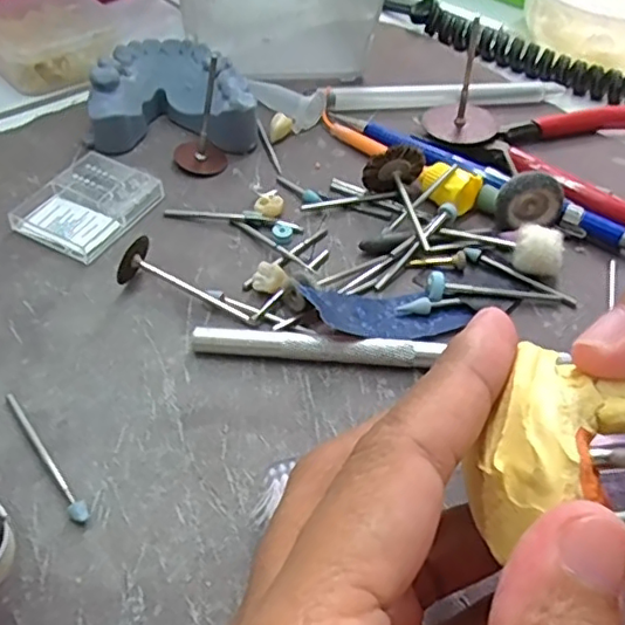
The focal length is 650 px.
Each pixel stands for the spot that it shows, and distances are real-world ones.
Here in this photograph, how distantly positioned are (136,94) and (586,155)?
19.8cm

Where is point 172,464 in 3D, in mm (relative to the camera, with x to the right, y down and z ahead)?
(-37, 40, 174)

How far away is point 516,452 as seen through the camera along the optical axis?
0.114m

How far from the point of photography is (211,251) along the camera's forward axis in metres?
0.231

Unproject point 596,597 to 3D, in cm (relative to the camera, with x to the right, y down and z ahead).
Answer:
(4.2, 4.2, 9.7)

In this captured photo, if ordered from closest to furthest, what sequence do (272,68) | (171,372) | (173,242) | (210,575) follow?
1. (210,575)
2. (171,372)
3. (173,242)
4. (272,68)

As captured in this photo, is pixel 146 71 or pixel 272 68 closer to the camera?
pixel 146 71

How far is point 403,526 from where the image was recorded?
0.319 ft

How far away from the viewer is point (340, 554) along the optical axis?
0.303 ft

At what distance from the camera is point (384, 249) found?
233 mm

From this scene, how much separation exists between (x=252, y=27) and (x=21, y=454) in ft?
0.814

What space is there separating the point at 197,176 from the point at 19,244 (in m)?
0.071

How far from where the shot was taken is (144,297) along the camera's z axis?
213 mm

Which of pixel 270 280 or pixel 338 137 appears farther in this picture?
pixel 338 137

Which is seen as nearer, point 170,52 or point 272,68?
point 170,52

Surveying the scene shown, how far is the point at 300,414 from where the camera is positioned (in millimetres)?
188

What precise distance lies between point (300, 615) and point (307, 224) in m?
0.173

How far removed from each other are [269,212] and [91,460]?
0.111 metres

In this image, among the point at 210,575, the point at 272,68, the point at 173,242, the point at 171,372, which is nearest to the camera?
the point at 210,575

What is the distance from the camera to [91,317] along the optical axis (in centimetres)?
20.6

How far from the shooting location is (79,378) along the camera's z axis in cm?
19.0

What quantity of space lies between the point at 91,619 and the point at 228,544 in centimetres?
3.4

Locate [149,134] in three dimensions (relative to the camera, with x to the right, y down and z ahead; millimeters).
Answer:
(-69, -75, 274)
